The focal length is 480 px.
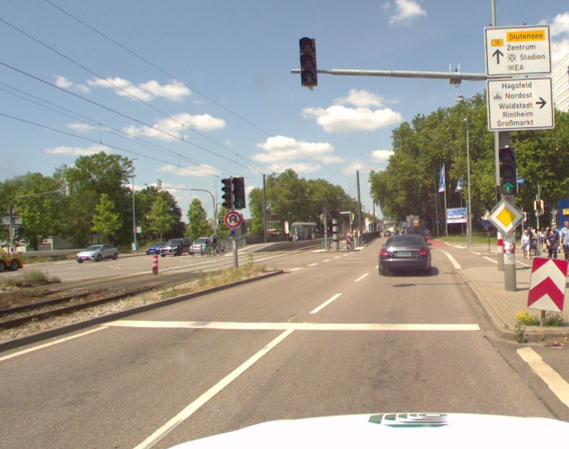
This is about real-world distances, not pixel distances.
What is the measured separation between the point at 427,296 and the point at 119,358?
6.76 meters

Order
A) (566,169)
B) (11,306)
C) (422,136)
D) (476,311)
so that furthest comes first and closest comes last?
(422,136) > (566,169) > (11,306) > (476,311)

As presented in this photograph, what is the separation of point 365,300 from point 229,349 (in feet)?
15.2

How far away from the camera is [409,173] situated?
69.6 meters

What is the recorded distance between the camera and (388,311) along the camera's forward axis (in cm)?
911

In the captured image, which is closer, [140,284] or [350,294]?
[350,294]

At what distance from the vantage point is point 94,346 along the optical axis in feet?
24.5

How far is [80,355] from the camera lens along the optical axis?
23.0 ft

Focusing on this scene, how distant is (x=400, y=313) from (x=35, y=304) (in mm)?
10240

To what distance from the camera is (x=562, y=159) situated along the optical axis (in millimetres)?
45133

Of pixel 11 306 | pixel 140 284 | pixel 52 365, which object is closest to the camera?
pixel 52 365

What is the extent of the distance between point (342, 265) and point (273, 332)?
15.4 meters

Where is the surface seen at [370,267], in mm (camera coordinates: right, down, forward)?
(3831, 1842, 20630)

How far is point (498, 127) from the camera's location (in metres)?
10.5

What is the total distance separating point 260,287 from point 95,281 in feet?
29.3

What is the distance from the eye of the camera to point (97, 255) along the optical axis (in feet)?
159

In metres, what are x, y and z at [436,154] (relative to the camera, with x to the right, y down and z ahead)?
(23.03, -10.41, 69.28)

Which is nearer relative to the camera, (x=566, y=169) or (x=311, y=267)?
(x=311, y=267)

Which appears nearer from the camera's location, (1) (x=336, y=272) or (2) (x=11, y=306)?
(2) (x=11, y=306)

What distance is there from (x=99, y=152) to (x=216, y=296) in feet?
269

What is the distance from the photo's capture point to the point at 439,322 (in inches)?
302

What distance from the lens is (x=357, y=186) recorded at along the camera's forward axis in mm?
59899

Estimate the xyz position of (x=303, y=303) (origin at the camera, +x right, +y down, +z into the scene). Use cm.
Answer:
(53, 169, 1066)
